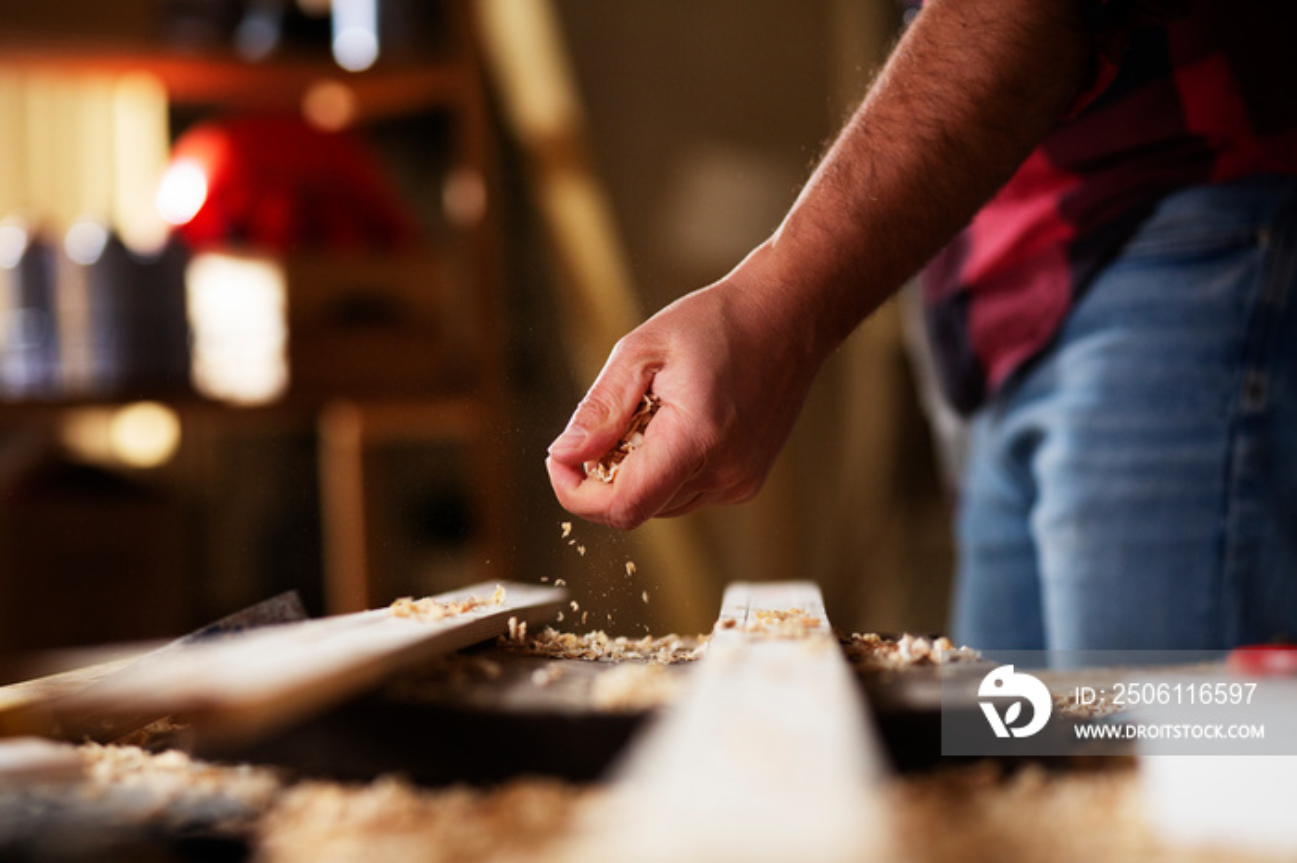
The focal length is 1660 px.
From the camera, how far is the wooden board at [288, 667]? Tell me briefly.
The wooden board at [288, 667] sits 675 mm from the camera.
